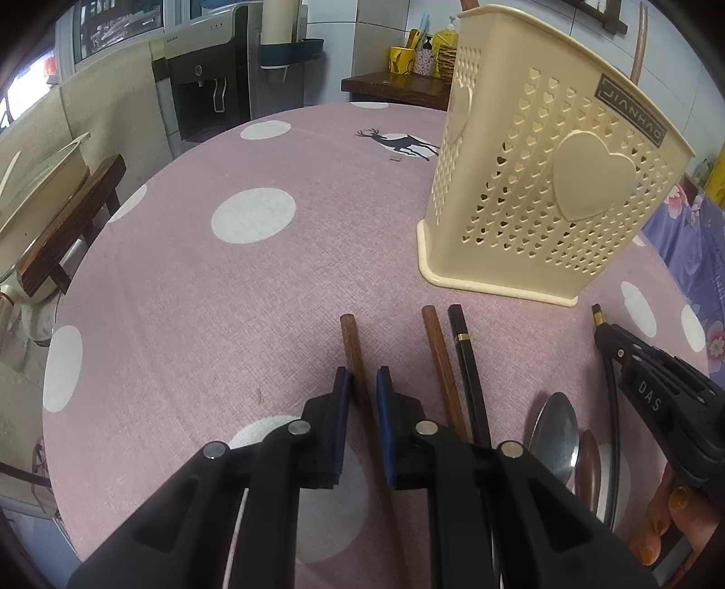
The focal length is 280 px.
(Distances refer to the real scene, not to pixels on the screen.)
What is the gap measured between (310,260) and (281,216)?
0.05 metres

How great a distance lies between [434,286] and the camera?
0.17 metres

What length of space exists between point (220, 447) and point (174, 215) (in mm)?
216

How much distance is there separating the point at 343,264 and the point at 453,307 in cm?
7.2

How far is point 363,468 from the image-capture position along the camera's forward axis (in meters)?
0.11

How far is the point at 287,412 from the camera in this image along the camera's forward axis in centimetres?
12.0

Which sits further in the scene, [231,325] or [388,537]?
[231,325]

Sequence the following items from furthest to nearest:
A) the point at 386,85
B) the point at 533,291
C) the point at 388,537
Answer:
the point at 386,85 > the point at 533,291 > the point at 388,537

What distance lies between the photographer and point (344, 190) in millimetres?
220

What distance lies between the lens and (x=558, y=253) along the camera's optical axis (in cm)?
13.3

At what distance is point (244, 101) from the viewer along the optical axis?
1.691 feet

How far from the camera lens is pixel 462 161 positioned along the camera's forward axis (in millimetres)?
107

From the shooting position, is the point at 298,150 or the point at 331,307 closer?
the point at 331,307

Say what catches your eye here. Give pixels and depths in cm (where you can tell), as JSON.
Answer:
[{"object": "pink dotted table", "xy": [227, 295], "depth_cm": 15.3}, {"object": "cream perforated utensil holder", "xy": [544, 181], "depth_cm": 9.8}, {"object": "steel spoon", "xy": [555, 431], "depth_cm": 10.3}, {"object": "wooden chair", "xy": [68, 227]}, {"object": "black chopstick", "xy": [465, 354], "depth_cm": 13.8}, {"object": "brown spoon", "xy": [589, 458]}]

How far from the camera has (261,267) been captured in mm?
167

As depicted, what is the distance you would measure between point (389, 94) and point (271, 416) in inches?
29.21

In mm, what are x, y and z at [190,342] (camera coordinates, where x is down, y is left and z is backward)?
(21, 97, -133)

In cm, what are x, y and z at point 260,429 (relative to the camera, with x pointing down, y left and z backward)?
(5.8, 4.8, -11.3)
